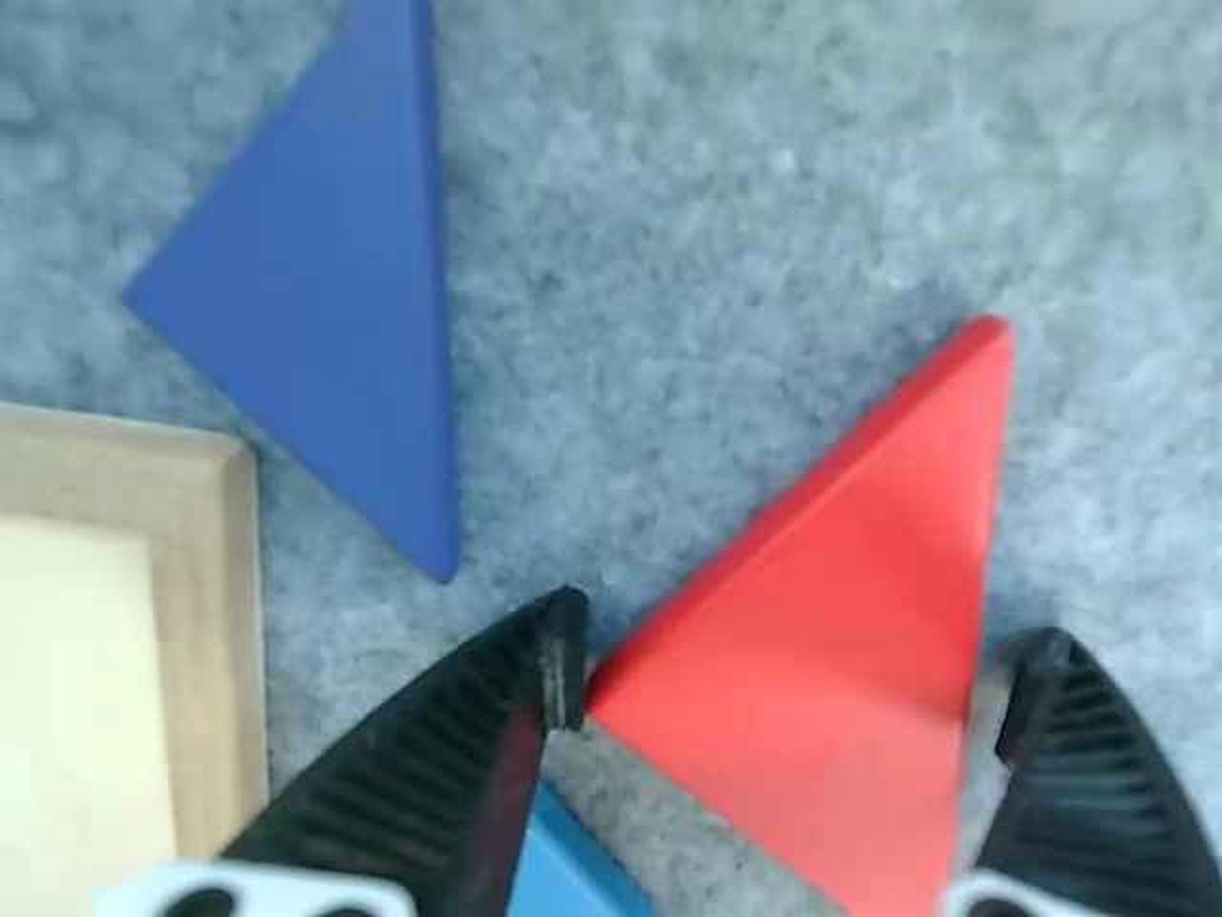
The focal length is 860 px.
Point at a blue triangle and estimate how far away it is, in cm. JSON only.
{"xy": [298, 285], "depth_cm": 9.0}
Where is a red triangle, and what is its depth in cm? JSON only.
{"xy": [795, 688], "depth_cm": 11.0}
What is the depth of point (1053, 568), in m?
0.110
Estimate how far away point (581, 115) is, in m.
0.091
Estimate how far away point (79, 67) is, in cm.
9.0
